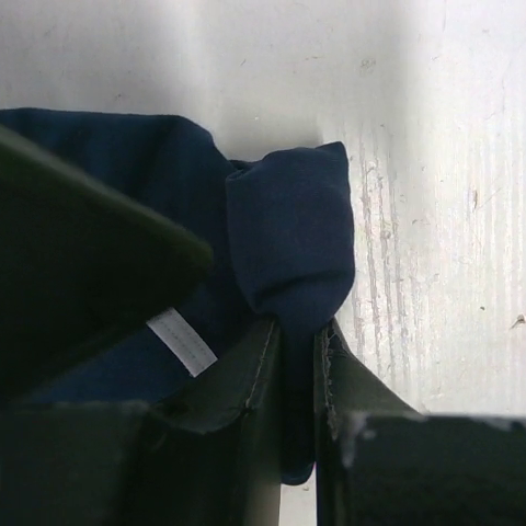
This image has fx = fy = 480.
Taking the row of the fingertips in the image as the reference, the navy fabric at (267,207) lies above it.
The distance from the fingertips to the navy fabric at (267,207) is 43 mm.
